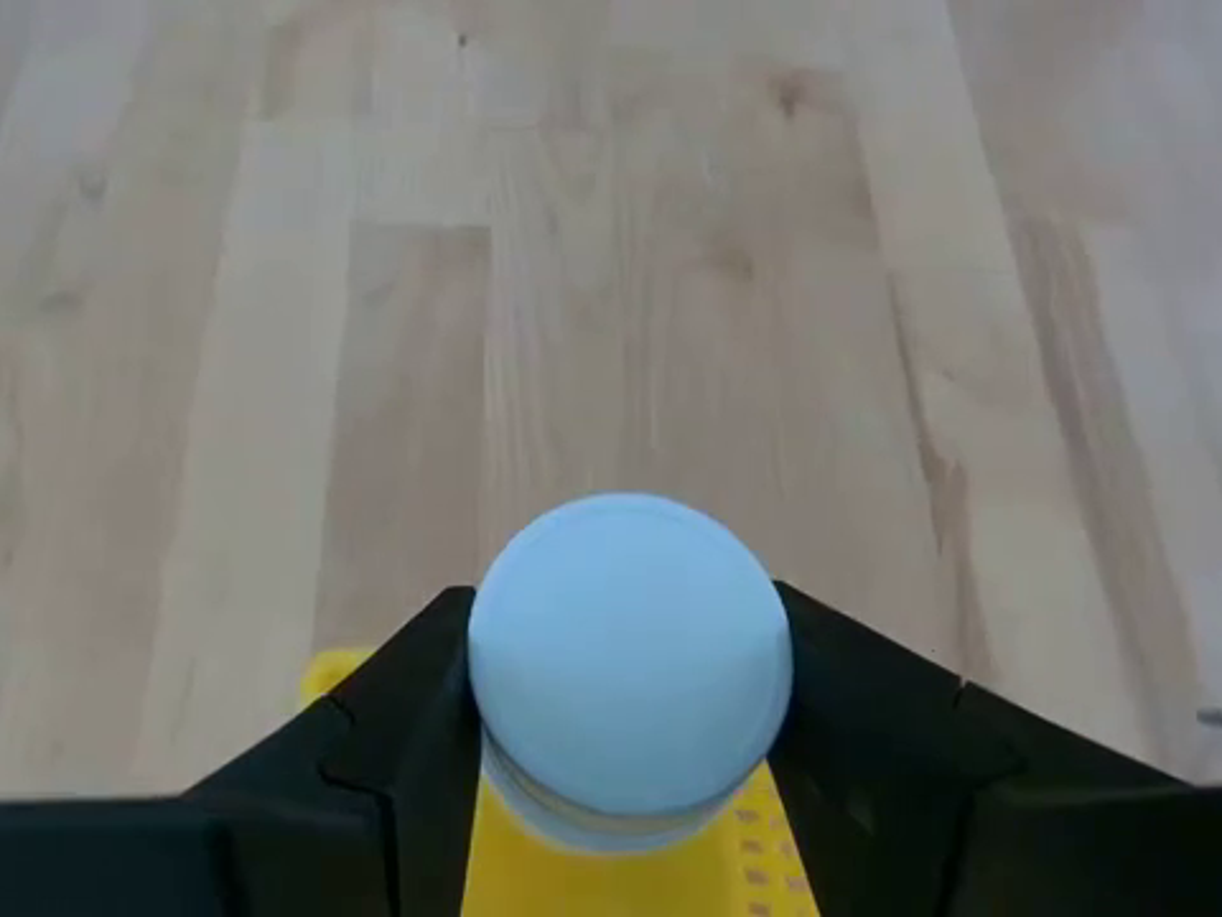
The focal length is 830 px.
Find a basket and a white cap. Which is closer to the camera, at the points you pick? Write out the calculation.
Basket: pixel (724, 874), depth ≈ 21.4 cm
White cap: pixel (630, 632), depth ≈ 8.7 cm
Depths: 8.7 < 21.4
Closer: white cap
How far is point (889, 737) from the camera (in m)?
0.069
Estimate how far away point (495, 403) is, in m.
0.269
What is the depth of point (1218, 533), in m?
0.251
